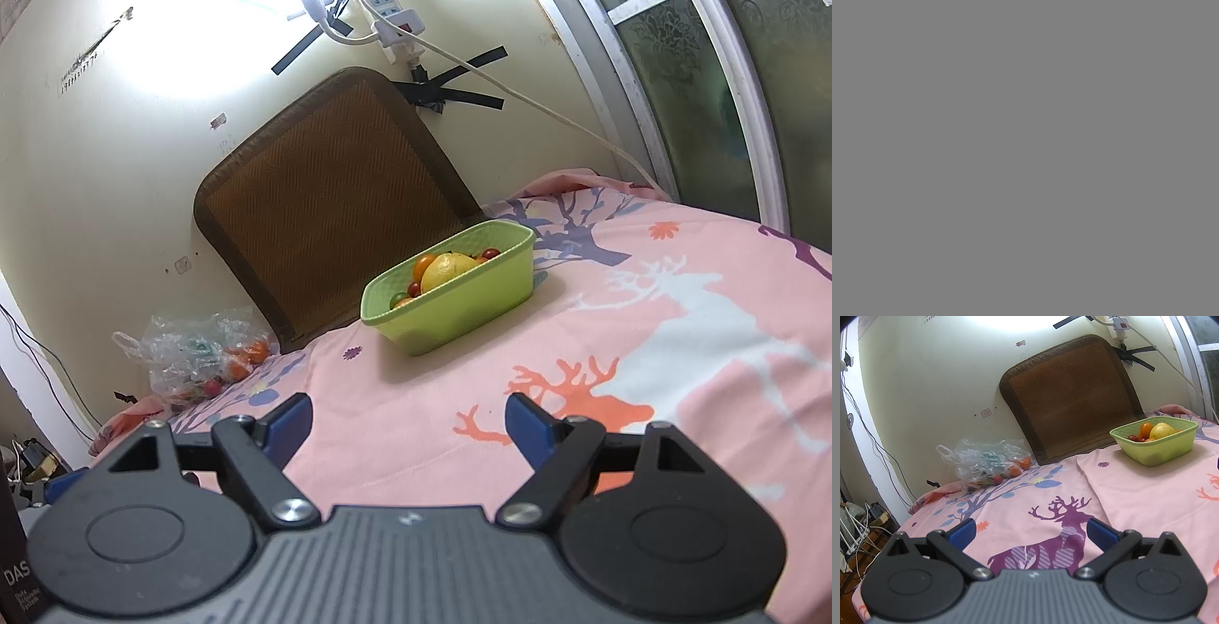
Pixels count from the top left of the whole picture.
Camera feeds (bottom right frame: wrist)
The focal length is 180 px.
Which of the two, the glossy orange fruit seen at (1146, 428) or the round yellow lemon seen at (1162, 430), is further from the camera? The glossy orange fruit
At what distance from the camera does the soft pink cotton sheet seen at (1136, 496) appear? 220 mm
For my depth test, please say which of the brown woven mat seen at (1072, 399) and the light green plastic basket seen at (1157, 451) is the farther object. The brown woven mat
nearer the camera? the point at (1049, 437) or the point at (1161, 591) The point at (1161, 591)
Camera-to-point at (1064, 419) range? 495 mm
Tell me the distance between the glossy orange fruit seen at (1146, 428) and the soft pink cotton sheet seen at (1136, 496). 168 mm
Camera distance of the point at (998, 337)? 412 mm
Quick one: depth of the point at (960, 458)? 529 mm
